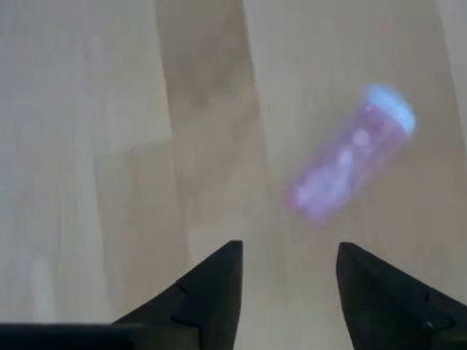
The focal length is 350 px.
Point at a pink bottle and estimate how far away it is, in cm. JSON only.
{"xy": [349, 154], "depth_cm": 17.1}
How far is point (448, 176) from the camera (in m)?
0.163
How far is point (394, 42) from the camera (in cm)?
17.0
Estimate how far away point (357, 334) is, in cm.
8.9
